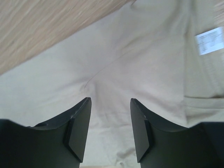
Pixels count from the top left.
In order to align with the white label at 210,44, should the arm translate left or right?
Right, judging by the image.
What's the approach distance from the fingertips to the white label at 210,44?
95 millimetres in the pointing direction.
